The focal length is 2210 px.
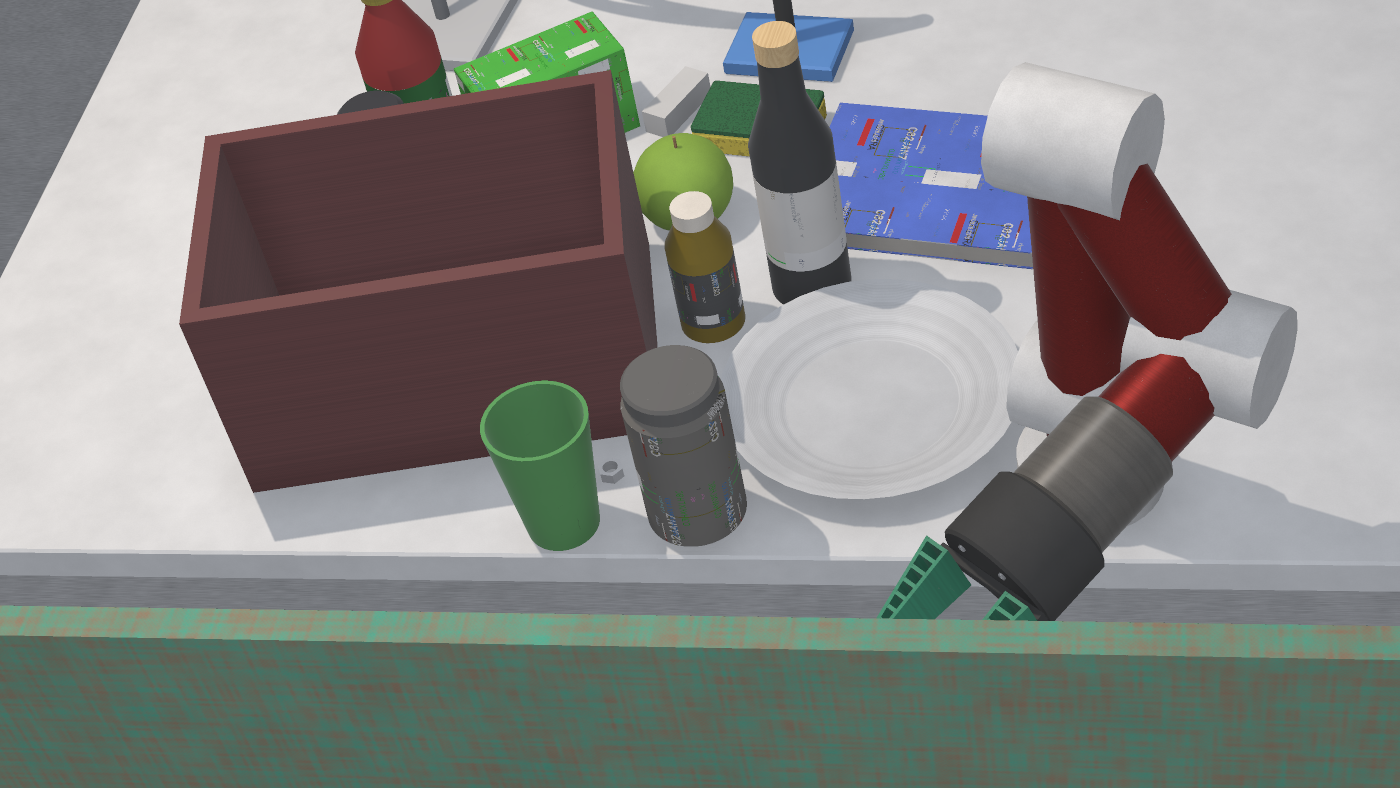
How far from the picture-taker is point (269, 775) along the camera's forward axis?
1244 mm

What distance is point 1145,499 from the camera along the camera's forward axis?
126.8cm

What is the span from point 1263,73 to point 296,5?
2.825 ft

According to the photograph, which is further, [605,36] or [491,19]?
[491,19]

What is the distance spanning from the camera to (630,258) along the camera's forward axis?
150.4 cm

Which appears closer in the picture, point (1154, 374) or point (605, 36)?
point (1154, 374)

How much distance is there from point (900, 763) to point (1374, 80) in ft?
2.73

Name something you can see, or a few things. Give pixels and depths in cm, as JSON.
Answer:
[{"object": "plate", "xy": [870, 388], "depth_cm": 156.6}, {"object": "jar", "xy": [683, 445], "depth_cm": 141.4}]

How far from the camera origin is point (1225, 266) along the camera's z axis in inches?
63.17

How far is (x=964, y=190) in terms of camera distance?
5.506ft

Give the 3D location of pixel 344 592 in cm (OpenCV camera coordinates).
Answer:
(-39.0, 21.8, 242.8)

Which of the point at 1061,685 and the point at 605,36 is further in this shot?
the point at 605,36

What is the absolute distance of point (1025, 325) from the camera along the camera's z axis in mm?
1593

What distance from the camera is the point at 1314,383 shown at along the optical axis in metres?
1.51

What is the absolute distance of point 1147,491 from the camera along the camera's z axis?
4.147 feet

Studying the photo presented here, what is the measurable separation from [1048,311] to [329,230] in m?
0.59

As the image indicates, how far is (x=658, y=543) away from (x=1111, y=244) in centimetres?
40.4

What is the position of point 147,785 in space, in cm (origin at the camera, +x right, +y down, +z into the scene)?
(-31.7, 22.5, 126.9)
